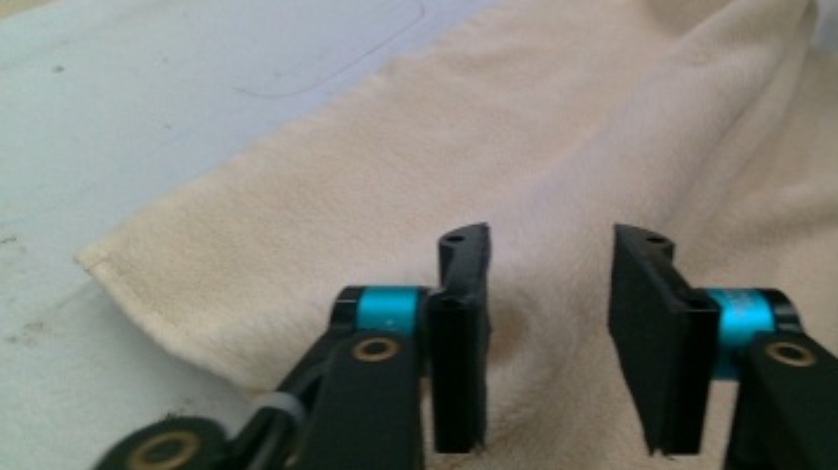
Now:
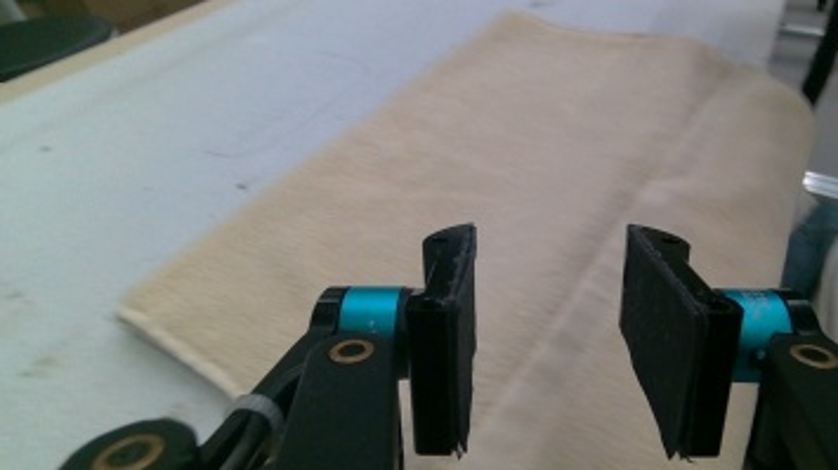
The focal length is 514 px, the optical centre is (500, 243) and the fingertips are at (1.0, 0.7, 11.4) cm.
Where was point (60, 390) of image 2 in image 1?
[49, 365]
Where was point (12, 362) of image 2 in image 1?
[1, 323]
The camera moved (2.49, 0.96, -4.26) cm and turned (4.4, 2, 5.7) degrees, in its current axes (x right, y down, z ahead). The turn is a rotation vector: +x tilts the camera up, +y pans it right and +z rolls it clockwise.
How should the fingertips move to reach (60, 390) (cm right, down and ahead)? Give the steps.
Same point in image 1: (49, 365)
Lens distortion: small
With the camera's turn undone = (49, 365) rotated by (-4.4, -2, -5.7) degrees = (21, 460)
Shift in y = 460 - 390 = 70 px
Pixels from centre = 460 - 243 = 217 px
Depth = (focal length × move down - pixels from centre × move ahead) / shift = (514 × 0.96 - 217 × (-4.26)) / 70 = (493.44 - (-924.42)) / 70 = 1417.86 / 70 = 20.3 cm
Right of the camera ≈ -17.6 cm
Down from the camera ≈ 5.9 cm
Offset = (right, down, depth) - fingertips = (-17.6, 5.9, 20.3) - (1.0, 0.7, 11.4) = (-18.6, 5.2, 8.9) cm
Is that point where the fingertips would close? no
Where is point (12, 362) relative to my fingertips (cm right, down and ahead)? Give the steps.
Same point in image 1: (1, 323)
Lens distortion: small
With the camera's turn undone = (1, 323) rotated by (-4.4, -2, -5.7) degrees = (-32, 421)
Shift in y = 421 - 362 = 59 px
Pixels from centre = 421 - 243 = 178 px
Depth = (focal length × move down - pixels from centre × move ahead) / shift = (514 × 0.96 - 178 × (-4.26)) / 59 = (493.44 - (-758.28)) / 59 = 1251.72 / 59 = 21.2 cm
Right of the camera ≈ -20.3 cm
Down from the camera ≈ 5.0 cm
Offset = (right, down, depth) - fingertips = (-20.3, 5.0, 21.2) - (1.0, 0.7, 11.4) = (-21.3, 4.3, 9.8) cm
Is that point where the fingertips would close? no
